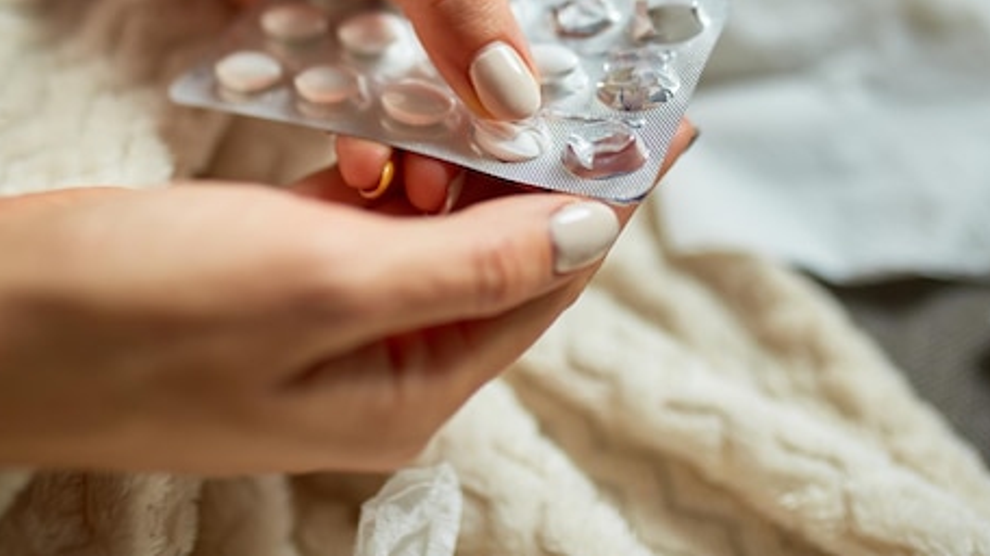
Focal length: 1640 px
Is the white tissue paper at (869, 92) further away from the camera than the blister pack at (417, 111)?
Yes.
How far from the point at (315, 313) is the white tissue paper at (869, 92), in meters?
0.185
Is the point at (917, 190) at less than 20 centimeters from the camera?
No.
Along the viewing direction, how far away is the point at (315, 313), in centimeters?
22.0
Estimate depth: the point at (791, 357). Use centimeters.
31.6
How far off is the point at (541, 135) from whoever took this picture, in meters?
0.264
